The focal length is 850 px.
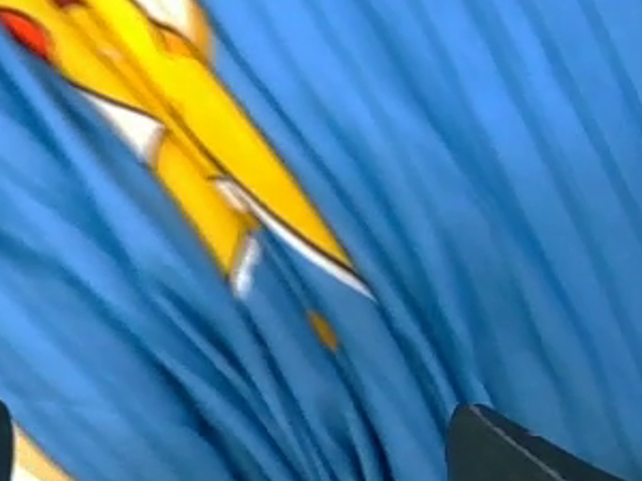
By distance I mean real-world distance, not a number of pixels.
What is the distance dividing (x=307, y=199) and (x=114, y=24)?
2.61 inches

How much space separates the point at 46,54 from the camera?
20.6 cm

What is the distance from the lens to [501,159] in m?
0.212

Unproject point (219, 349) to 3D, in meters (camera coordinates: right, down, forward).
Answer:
(-0.024, 0.026, 0.196)

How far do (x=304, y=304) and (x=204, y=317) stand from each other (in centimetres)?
2.7

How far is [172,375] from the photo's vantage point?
19.3 cm

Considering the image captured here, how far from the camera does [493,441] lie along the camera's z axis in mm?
121

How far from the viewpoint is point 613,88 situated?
21.6 cm

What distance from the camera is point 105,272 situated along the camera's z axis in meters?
0.192

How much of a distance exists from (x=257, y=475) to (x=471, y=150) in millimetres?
95

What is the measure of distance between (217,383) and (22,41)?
9.9 cm

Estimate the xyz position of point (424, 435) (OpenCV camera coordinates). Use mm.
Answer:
(25, 47, 205)

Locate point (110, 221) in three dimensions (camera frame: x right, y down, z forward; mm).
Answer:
(-49, -4, 193)

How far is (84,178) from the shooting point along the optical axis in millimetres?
195

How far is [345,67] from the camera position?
0.690ft

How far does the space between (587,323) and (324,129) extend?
0.083m

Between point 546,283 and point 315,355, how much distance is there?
2.42 inches

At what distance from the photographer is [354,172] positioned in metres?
0.208
